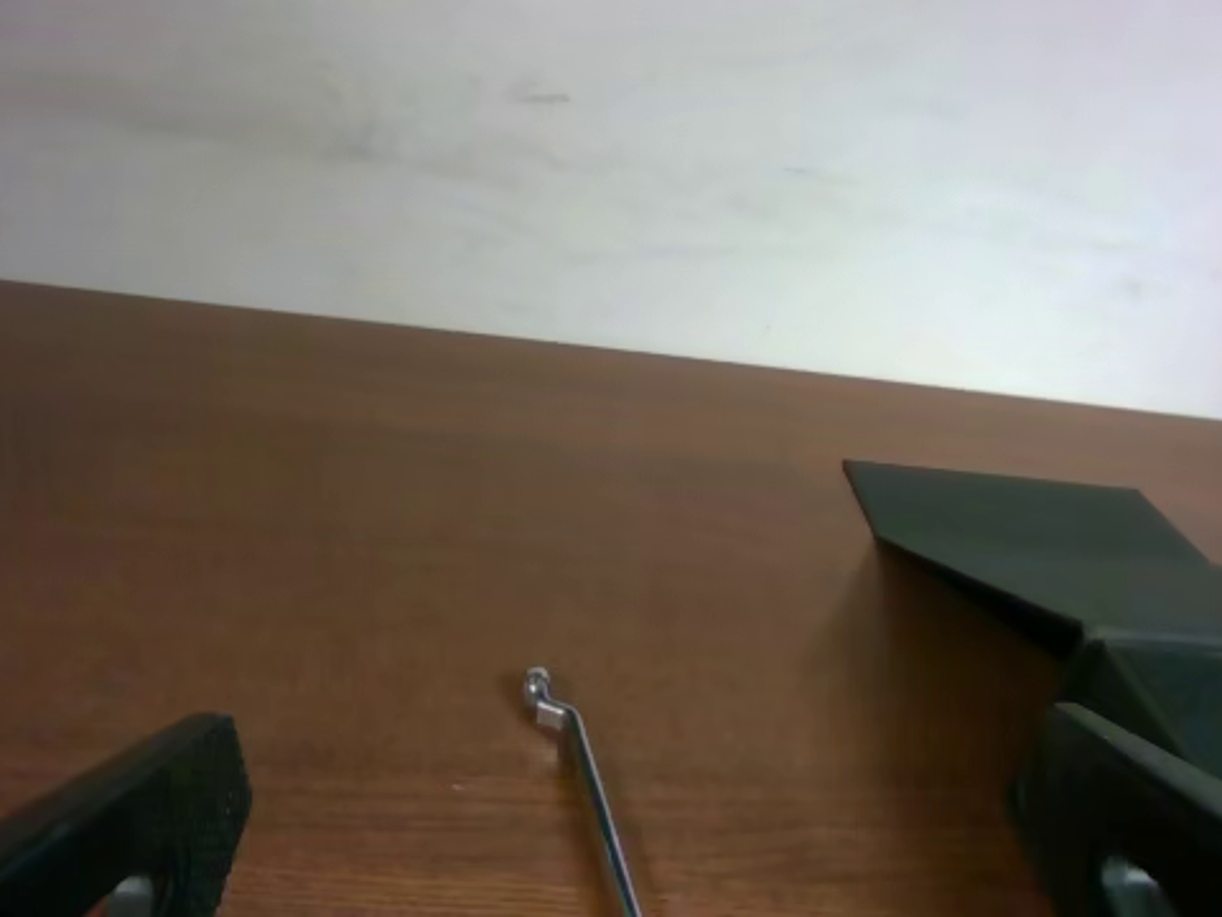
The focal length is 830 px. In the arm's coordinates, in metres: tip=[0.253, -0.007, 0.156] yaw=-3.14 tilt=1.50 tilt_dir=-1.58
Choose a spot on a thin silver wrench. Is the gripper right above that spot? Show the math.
Thin silver wrench: at (556, 714)
Where the gripper would land: below the picture
Offset right in the picture: about -0.009 m
Offset up in the picture: about 0.153 m
Picture right, in the arm's axes = (cos(yaw), sin(yaw)) = (cos(-3.14), sin(-3.14)) = (-1.000, -0.002)
Picture up, in the arm's axes = (-sin(yaw), cos(yaw)) = (0.002, -1.000)
Move = offset right * picture right + offset up * picture up = -0.009 * (-1.000, -0.002) + 0.153 * (0.002, -1.000) = (0.009, -0.153) m
Goal = tip + move = (0.253, -0.007) + (0.009, -0.153) = (0.262, -0.160) m
Length of the move = sqrt(0.009^2 + (-0.153)^2) = 0.153 m
Lined up (within 0.02 m)? 0.153 >= 0.02, so no
